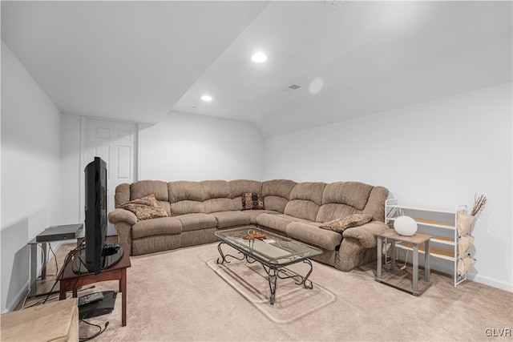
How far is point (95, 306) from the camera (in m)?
1.990
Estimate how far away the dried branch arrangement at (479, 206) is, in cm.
254.1
